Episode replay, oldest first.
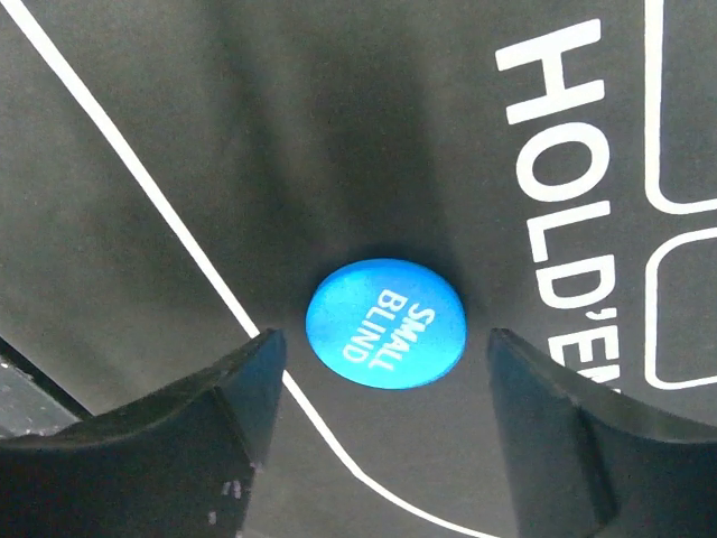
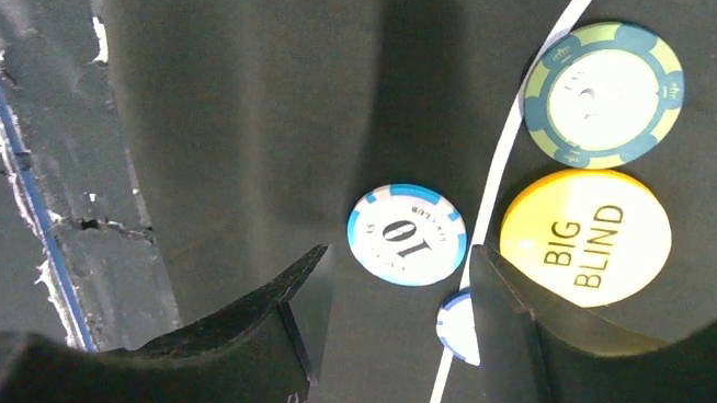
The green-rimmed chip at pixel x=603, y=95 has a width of 4.0 centimeters.
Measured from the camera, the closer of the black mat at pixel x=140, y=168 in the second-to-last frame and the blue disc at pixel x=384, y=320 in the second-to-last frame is the black mat.
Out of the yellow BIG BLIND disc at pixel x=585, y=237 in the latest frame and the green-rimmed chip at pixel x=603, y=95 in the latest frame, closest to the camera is the green-rimmed chip.
